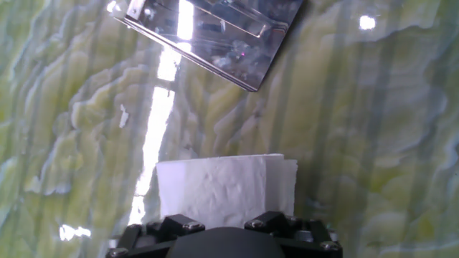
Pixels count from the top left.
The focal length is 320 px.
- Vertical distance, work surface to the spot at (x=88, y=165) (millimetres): 0
